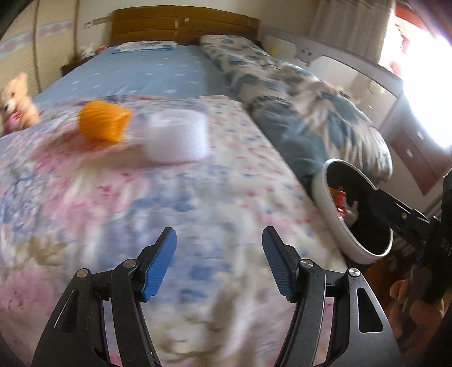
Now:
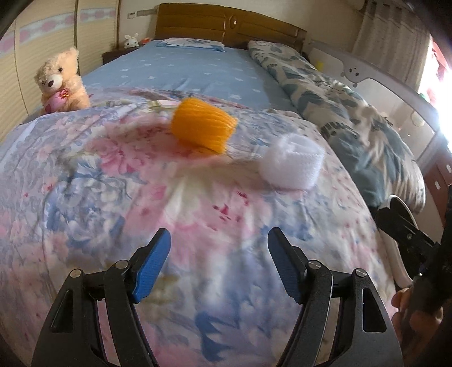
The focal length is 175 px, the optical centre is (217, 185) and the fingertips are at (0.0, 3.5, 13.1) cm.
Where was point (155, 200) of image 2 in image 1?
[61, 188]
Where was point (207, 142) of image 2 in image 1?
[104, 135]
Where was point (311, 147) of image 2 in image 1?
[189, 118]
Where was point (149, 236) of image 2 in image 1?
[54, 214]
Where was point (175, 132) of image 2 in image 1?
[82, 132]
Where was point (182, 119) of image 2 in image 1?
[85, 120]
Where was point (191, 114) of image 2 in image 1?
[89, 114]
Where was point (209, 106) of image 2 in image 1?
[105, 104]
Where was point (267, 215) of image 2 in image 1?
[143, 189]
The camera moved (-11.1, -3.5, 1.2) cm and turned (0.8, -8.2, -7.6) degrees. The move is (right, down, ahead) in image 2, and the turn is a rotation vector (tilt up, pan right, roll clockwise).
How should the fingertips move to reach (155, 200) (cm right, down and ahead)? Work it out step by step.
In image 1: (61, 188)
Lens distortion: too large to triangulate
Depth by eye ≈ 17.4 cm
Right of the camera ≈ -6.5 cm
Down from the camera ≈ 1.6 cm
From the fingertips = (right, down, depth) − fingertips = (-6.5, 1.6, 17.4) − (0.0, 3.5, 13.1) = (-6.5, -1.9, 4.3) cm
Between the fingers? no
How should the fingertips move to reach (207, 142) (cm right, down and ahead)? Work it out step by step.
In image 1: (104, 135)
Lens distortion: too large to triangulate
Depth by eye ≈ 21.8 cm
Right of the camera ≈ -1.4 cm
Down from the camera ≈ -5.4 cm
From the fingertips = (right, down, depth) − fingertips = (-1.4, -5.4, 21.8) − (0.0, 3.5, 13.1) = (-1.4, -8.9, 8.7) cm
Between the fingers? no
